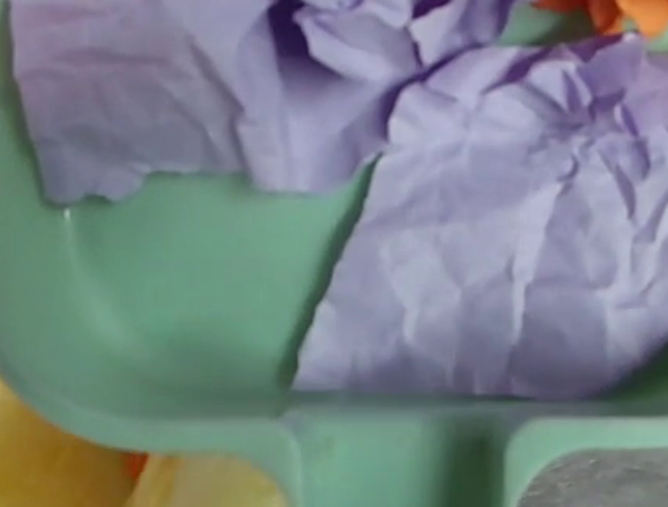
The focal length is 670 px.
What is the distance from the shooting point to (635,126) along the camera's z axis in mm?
88

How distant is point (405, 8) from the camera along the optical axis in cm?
9.1

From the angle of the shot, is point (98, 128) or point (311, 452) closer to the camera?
point (311, 452)

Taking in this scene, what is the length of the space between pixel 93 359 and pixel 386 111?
0.059 m

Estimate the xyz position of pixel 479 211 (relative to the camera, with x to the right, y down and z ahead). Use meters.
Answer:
(0.021, -0.006, 0.093)

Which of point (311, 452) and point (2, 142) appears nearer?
point (311, 452)

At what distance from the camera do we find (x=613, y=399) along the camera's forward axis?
88mm

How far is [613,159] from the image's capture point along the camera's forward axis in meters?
0.089

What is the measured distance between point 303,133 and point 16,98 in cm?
4.8

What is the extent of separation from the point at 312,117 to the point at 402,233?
2.2cm

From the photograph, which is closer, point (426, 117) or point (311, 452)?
point (311, 452)

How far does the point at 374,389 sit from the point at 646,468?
0.326 m

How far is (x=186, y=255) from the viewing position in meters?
0.107

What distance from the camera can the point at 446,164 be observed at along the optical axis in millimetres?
95

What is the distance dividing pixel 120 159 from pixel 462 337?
6.1 centimetres

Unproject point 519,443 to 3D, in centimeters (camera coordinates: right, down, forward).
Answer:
(1.9, 2.0, 6.7)

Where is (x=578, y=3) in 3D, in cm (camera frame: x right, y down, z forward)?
(3.7, -4.0, 9.4)

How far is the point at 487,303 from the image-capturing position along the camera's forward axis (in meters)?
0.093

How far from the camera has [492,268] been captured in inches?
3.66

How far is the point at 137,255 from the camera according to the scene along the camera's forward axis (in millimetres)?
108

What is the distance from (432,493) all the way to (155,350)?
5.6 cm
